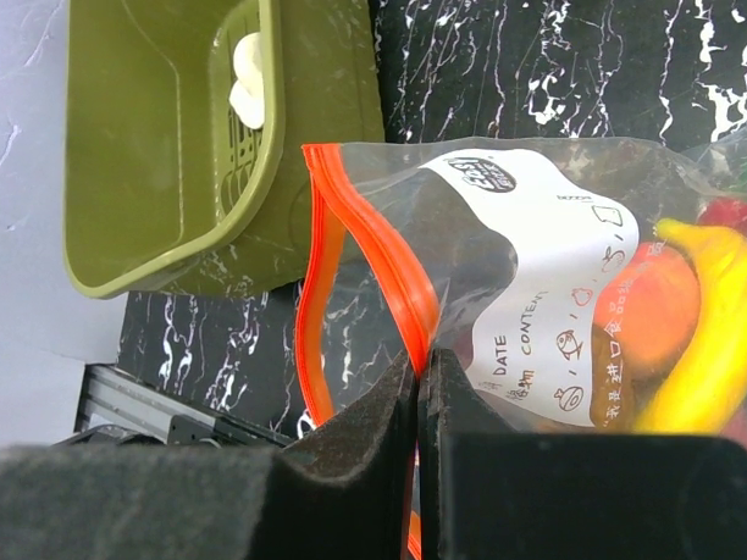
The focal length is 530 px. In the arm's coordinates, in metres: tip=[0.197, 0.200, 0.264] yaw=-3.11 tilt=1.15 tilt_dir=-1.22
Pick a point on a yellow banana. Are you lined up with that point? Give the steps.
Yellow banana: at (707, 384)
Spot straight below the gripper: (638, 375)
Gap right in the image: about 0.056 m
Gap up in the image: about -0.007 m
Image right, in the arm's axes = (cos(yaw), sin(yaw)) = (cos(-3.11), sin(-3.11)) = (-1.000, -0.032)
Image up, in the arm's axes = (-sin(yaw), cos(yaw)) = (0.032, -1.000)
Move = gap right * image right + gap up * image up = 0.056 * (-1.000, -0.032) + (-0.007) * (0.032, -1.000) = (-0.056, 0.005) m
New position = tip + move = (0.197, 0.200) + (-0.056, 0.005) = (0.141, 0.205) m
Length of the move = sqrt((-0.056)^2 + 0.005^2) = 0.056 m
Lined up (within 0.02 m)? 0.056 >= 0.02, so no
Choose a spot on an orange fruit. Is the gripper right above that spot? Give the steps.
Orange fruit: at (646, 310)
Spot straight below the gripper: (638, 375)
Gap right in the image: about 0.039 m
Gap up in the image: about 0.024 m
Image right, in the arm's axes = (cos(yaw), sin(yaw)) = (cos(-3.11), sin(-3.11)) = (-1.000, -0.032)
Image up, in the arm's axes = (-sin(yaw), cos(yaw)) = (0.032, -1.000)
Move = gap right * image right + gap up * image up = 0.039 * (-1.000, -0.032) + 0.024 * (0.032, -1.000) = (-0.038, -0.025) m
New position = tip + move = (0.197, 0.200) + (-0.038, -0.025) = (0.159, 0.175) m
Length of the move = sqrt((-0.038)^2 + (-0.025)^2) = 0.045 m
Lined up (within 0.02 m)? 0.045 >= 0.02, so no
